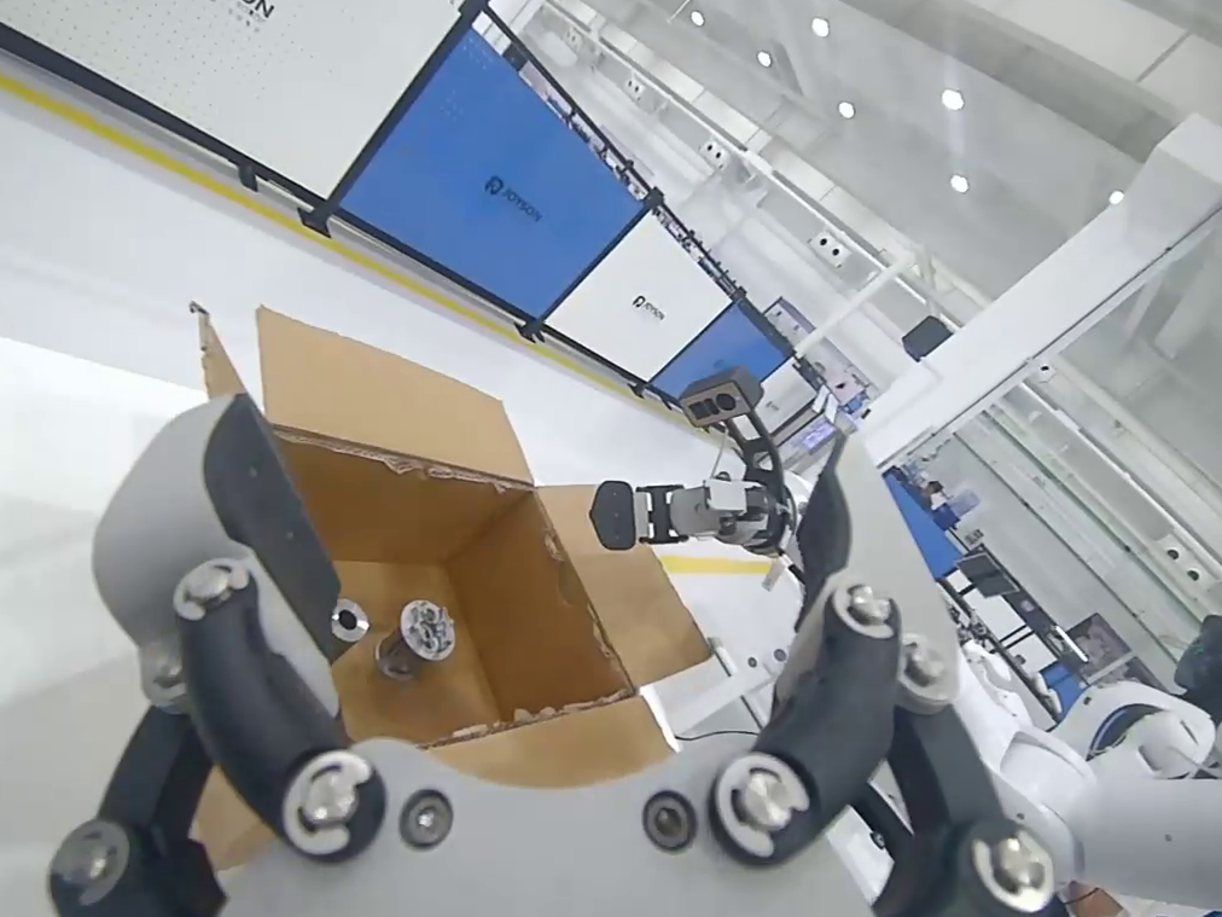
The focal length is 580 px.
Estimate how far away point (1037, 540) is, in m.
5.960
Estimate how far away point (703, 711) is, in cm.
173.5
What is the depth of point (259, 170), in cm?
229.2
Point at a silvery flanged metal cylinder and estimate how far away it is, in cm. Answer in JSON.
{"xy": [424, 637], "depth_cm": 51.5}
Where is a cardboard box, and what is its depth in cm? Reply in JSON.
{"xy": [408, 468], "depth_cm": 50.6}
